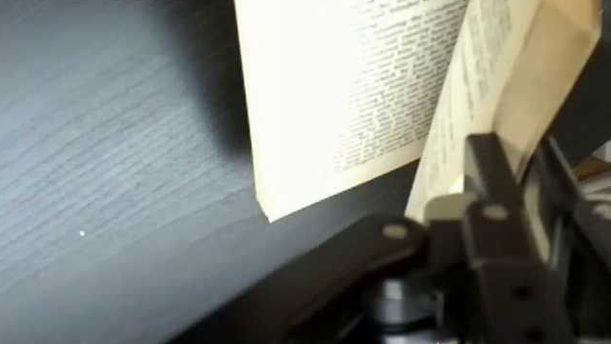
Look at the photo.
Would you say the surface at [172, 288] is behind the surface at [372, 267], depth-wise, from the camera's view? yes
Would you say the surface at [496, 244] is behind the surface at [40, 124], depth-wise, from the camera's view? no
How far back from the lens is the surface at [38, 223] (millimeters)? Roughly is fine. 303
